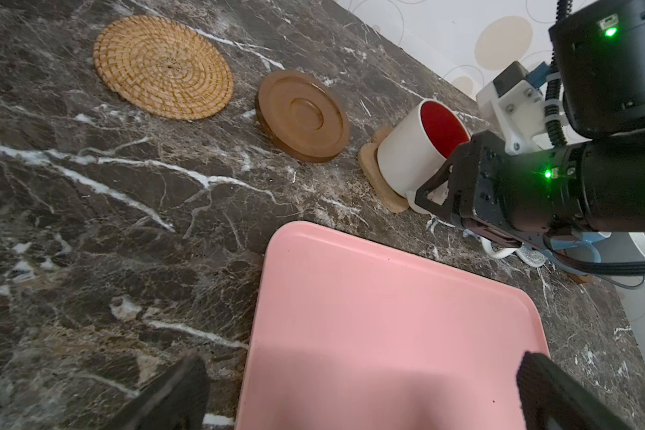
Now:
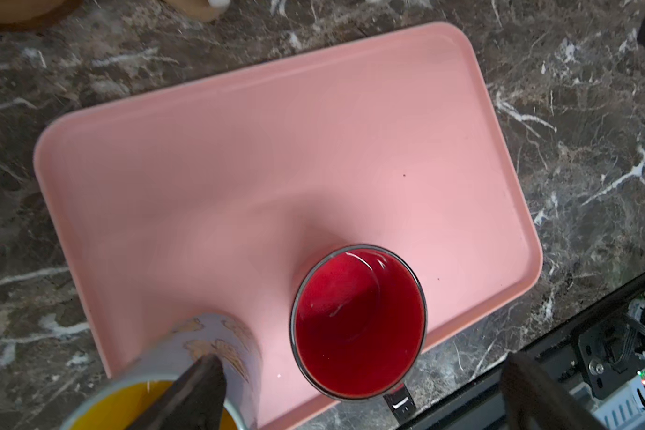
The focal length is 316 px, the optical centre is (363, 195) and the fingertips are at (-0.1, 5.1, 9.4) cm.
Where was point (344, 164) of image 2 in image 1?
[454, 365]
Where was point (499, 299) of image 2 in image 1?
out of view
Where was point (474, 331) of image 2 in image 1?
out of view
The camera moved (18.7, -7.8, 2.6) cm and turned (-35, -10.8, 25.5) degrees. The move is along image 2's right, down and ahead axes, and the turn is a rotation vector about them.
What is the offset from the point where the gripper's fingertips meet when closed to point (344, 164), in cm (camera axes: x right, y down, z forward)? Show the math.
Match in image 1: (454, 365)
Lens distortion: small
With the camera's turn undone = (454, 365) rotated by (35, 10.8, -25.5) degrees = (535, 100)
Disparity in x = 535 - 344 = 191 px
Pixels from centre = 535 - 363 = 172 px
Depth = (focal length * move right - pixels from centre * move ahead) / disparity = (316 * 18.7 - 172 * 2.6) / 191 = (5909.2 - 447.2) / 191 = 5462 / 191 = 28.6 cm
Right of the camera = (x - centre x) * depth / focal length = (344 - 363) * 28.6 / 316 = -1.7 cm
Down from the camera = (y - centre y) * depth / focal length = (164 - 195) * 28.6 / 316 = -2.8 cm
Offset = (right, down, depth) - fingertips = (-1.7, -2.8, 28.6) - (-0.1, 5.1, 9.4) = (-1.6, -7.9, 19.2) cm
Would the fingertips close on that exact spot? no
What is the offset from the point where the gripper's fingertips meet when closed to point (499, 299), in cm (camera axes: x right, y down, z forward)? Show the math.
Match in image 1: out of view, so can't triangulate
Depth: about 31.1 cm
Right of the camera: about 13.5 cm
Down from the camera: about 9.5 cm
Offset = (right, down, depth) - fingertips = (13.5, 9.5, 31.1) - (-0.1, 5.1, 9.4) = (13.6, 4.4, 21.7) cm
Would the fingertips close on that exact spot? no
